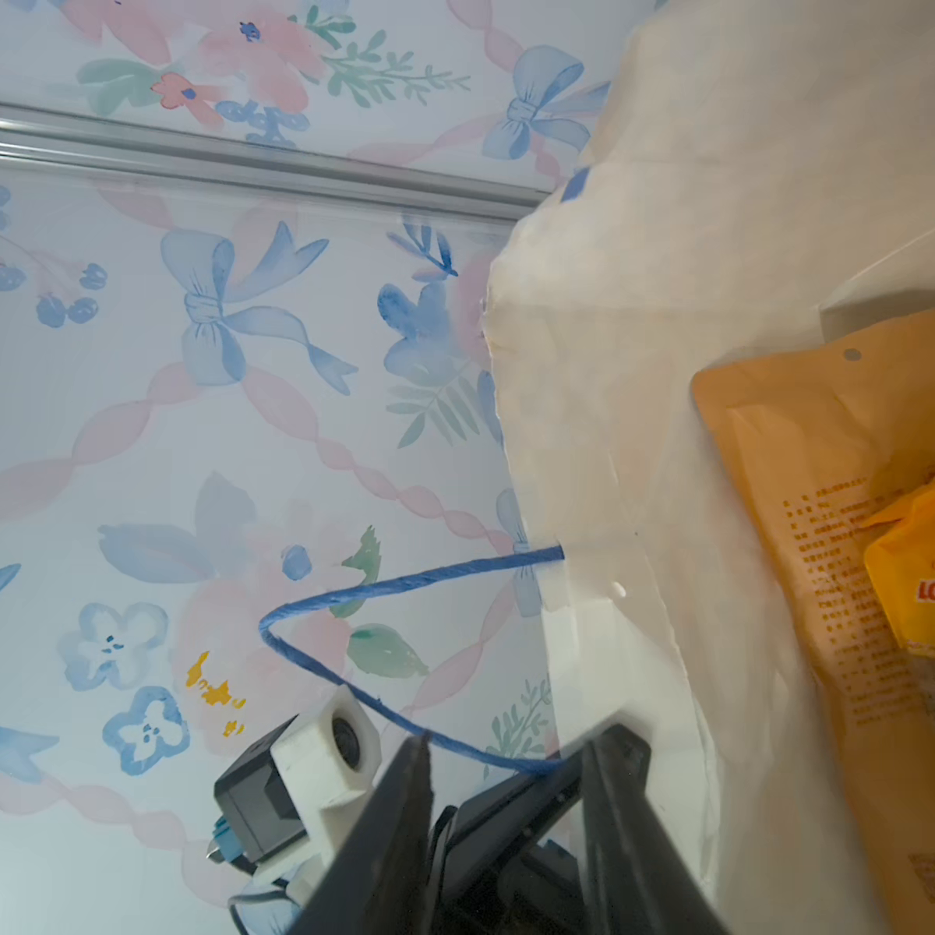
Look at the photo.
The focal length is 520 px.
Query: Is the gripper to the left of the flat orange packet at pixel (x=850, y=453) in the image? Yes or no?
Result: yes
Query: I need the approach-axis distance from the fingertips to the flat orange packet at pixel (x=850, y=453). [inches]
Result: 4.9 inches
